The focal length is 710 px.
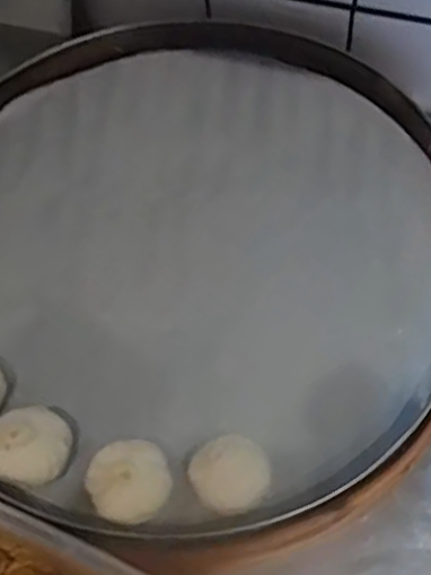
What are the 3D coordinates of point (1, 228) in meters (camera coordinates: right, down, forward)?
(-0.193, -0.052, 0.679)

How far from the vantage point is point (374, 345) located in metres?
0.58

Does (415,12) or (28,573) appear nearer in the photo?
(28,573)

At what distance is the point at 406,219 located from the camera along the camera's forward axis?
637 mm

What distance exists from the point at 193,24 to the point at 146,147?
0.508 ft

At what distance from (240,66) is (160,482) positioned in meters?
0.44

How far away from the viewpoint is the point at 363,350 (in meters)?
0.58

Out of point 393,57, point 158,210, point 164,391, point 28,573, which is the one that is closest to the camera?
point 28,573

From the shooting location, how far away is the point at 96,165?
0.70 metres

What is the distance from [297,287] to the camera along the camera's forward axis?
2.053 feet

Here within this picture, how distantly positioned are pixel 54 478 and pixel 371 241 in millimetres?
334

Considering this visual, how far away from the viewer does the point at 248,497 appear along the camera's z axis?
495 mm

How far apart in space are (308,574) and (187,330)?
8.90 inches

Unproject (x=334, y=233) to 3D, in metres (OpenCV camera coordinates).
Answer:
(0.108, -0.048, 0.644)

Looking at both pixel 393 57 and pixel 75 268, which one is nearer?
pixel 75 268

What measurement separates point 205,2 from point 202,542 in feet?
1.78

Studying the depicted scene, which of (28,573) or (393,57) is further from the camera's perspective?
(393,57)

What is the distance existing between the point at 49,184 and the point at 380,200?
30.9 centimetres

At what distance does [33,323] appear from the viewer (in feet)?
2.06

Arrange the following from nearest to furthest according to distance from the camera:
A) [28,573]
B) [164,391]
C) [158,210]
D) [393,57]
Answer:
[28,573], [164,391], [158,210], [393,57]

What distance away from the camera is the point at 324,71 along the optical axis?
72.8cm

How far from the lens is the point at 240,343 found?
1.986 ft

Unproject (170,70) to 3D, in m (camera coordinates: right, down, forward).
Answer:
(-0.043, -0.219, 0.755)
